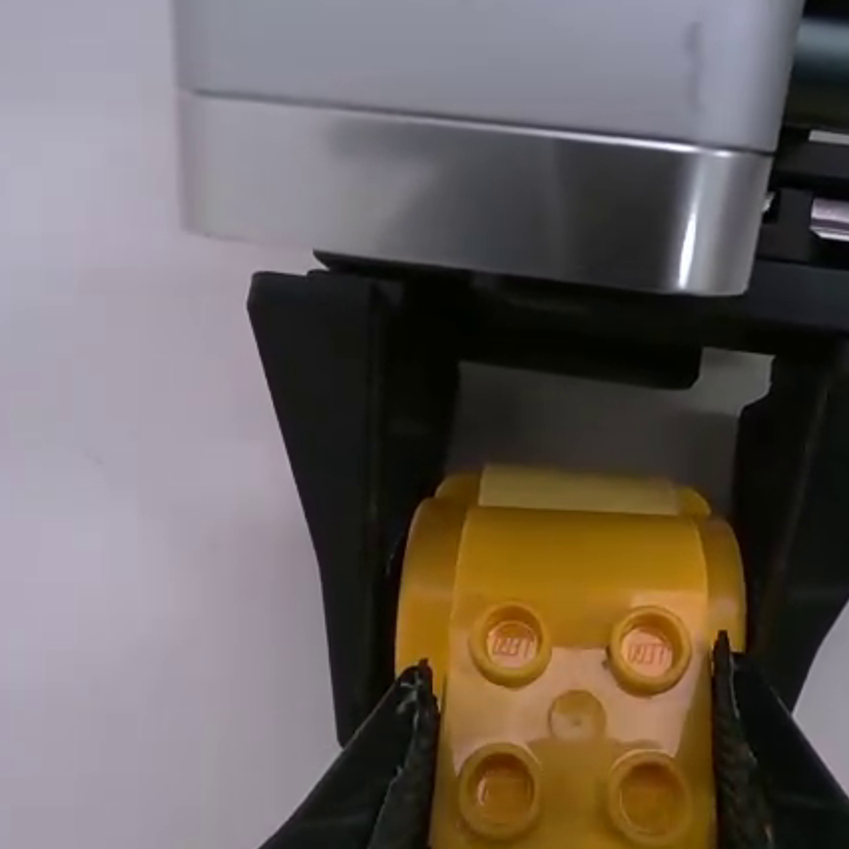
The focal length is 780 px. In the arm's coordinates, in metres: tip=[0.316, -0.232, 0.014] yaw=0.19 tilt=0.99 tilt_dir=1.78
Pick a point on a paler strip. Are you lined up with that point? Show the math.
Paler strip: at (582, 489)
Going straight down, the gripper lands at: (541, 712)
Gap right in the image ≈ 0.006 m
Gap up in the image ≈ 0.031 m
Image right, in the arm's axes = (cos(yaw), sin(yaw)) = (cos(0.19), sin(0.19)) = (0.982, 0.189)
Image up, in the arm's axes = (-sin(yaw), cos(yaw)) = (-0.189, 0.982)
Move = gap right × image right + gap up × image up = 0.006 × (0.982, 0.189) + 0.031 × (-0.189, 0.982) = (0.000, 0.032) m
New position = tip + move = (0.316, -0.232) + (0.000, 0.032) = (0.316, -0.200) m
Length of the move = √(0.000² + 0.032²) = 0.032 m
Lined up (within 0.02 m)? 0.032 ≥ 0.02, so no
